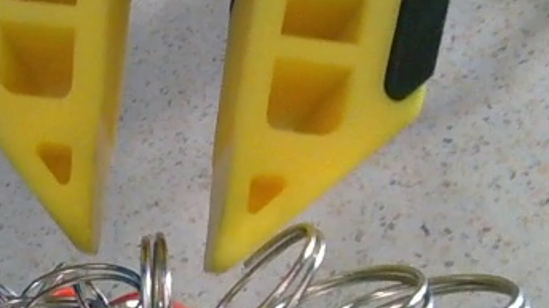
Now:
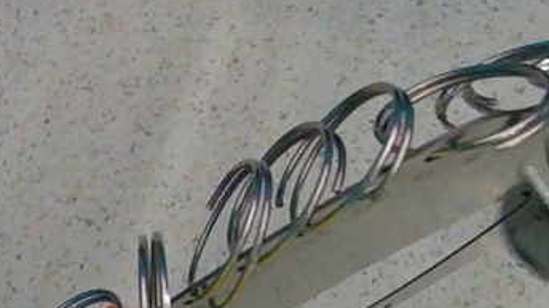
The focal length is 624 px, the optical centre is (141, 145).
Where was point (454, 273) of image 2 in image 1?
out of view
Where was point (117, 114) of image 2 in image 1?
out of view
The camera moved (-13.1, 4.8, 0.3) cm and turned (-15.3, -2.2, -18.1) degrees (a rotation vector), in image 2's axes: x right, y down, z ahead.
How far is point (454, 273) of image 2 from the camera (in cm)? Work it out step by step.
Same point in image 1: out of view, so can't triangulate
Depth ≈ 26.5 cm
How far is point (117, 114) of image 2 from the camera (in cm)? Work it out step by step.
Same point in image 1: out of view, so can't triangulate
Depth ≈ 32.9 cm
